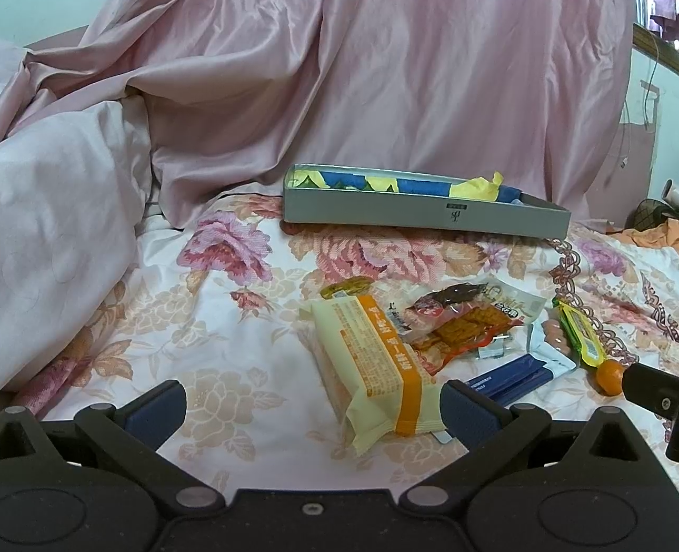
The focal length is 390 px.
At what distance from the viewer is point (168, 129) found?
18.45 inches

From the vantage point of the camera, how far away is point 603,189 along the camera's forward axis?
888 mm

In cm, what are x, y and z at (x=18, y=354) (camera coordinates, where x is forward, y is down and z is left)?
(17.7, 4.6, 19.4)

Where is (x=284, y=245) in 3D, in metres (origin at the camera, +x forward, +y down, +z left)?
(0.436, -0.034, 0.061)

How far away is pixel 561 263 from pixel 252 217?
0.392 metres

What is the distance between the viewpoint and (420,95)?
652 mm

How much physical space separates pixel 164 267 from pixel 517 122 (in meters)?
0.718

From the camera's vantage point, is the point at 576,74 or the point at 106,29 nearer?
the point at 106,29

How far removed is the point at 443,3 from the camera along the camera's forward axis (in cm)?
58.3

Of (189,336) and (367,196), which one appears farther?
(367,196)

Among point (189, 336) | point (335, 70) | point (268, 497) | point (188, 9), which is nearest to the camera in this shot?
point (268, 497)

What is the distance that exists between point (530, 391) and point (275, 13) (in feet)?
2.066

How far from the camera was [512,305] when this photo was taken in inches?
14.18

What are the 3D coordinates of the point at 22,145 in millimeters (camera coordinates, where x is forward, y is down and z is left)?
(224, -108, 249)

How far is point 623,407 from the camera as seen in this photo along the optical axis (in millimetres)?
279

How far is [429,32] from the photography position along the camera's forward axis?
2.015 feet

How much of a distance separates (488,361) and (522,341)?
0.063 metres

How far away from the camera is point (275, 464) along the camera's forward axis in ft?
0.728

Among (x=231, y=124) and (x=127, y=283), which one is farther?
(x=231, y=124)

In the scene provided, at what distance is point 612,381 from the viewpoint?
29.8 cm

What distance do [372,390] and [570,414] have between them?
0.628ft

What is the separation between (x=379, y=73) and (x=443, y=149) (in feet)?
0.602

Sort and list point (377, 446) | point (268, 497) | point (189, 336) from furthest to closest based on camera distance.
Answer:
point (189, 336), point (377, 446), point (268, 497)
